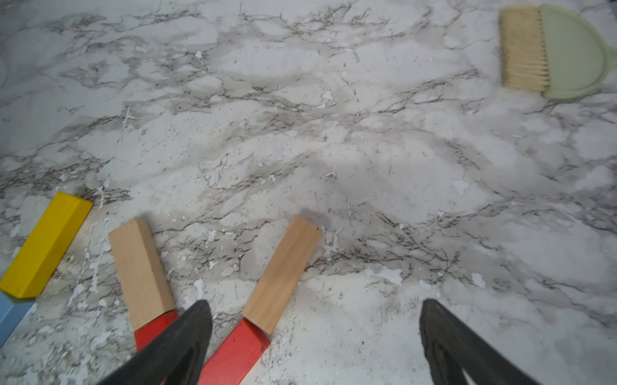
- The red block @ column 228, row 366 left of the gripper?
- yes
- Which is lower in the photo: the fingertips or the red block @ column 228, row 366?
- the red block @ column 228, row 366
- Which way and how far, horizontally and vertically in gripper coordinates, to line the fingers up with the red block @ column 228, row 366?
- 6.4 cm left, then 10.1 cm down
